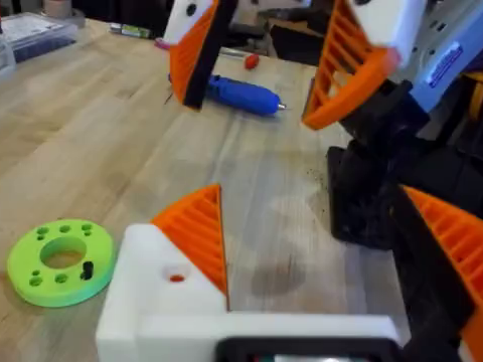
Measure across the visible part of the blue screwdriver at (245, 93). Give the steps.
True span ≈ 4.7 cm
Edges: (241, 110), (249, 83)
Span in the image = √((249 − 241)² + (110 − 83)²) = 28 px
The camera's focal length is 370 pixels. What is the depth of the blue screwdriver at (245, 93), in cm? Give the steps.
Distance = focal length × true span / span in the image = 370 × 4.7 / 28 = 62.1 cm
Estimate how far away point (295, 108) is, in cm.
68.8
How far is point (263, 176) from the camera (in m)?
0.50
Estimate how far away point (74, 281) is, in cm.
30.3
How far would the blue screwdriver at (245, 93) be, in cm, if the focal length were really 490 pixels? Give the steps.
Distance = focal length × true span / span in the image = 490 × 4.7 / 28 = 82.2 cm
